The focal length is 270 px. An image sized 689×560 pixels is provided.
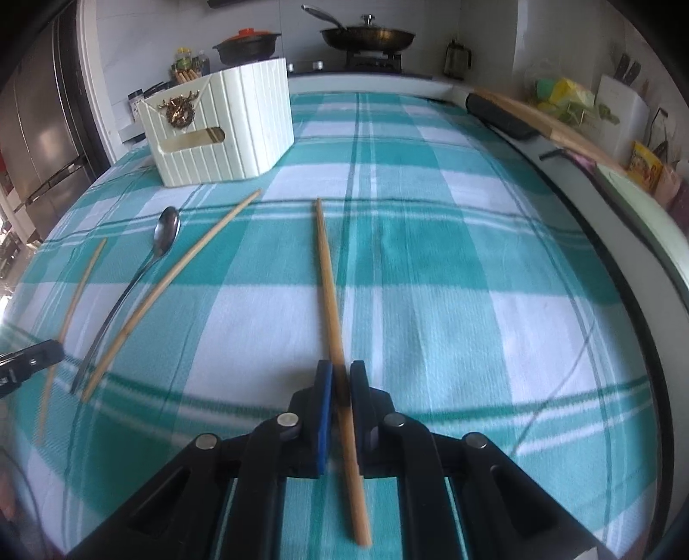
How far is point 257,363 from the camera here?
0.13 m

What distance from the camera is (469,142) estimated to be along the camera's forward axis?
32.4 cm

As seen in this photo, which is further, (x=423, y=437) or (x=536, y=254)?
(x=536, y=254)

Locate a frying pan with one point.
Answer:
(366, 36)

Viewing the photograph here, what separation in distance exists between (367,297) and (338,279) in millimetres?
23

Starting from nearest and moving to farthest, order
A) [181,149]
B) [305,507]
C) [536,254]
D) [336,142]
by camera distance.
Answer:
[305,507] < [536,254] < [181,149] < [336,142]

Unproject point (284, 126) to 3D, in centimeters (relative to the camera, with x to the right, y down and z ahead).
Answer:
(-6.6, -20.5, 26.6)

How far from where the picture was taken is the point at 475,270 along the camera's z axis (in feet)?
0.54

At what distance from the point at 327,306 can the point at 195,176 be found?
0.23 metres

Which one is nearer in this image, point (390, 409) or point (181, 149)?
point (390, 409)

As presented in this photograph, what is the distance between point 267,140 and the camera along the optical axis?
0.23 m

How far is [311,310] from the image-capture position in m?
0.15

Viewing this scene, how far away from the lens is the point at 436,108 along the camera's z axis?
1.512ft

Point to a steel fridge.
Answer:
(38, 120)

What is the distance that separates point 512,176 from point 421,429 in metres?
0.34

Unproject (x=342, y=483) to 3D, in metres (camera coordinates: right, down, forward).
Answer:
(0.001, 0.082, 0.095)

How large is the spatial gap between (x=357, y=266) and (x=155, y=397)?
0.15m

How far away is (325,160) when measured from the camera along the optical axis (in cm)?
26.9

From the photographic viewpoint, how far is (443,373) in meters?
0.12

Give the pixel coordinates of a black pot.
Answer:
[247,45]

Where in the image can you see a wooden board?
[547,120]
